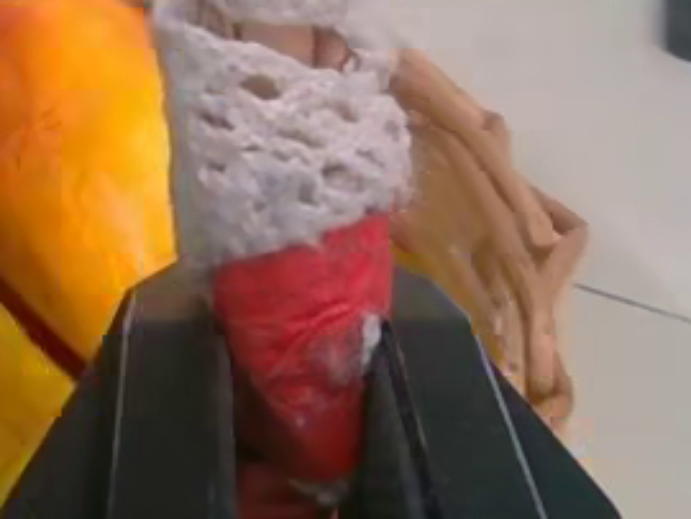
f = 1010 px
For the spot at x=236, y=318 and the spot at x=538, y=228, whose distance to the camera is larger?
the spot at x=538, y=228

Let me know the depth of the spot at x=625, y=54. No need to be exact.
approximately 0.37 metres

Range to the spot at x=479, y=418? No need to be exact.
approximately 0.07 metres

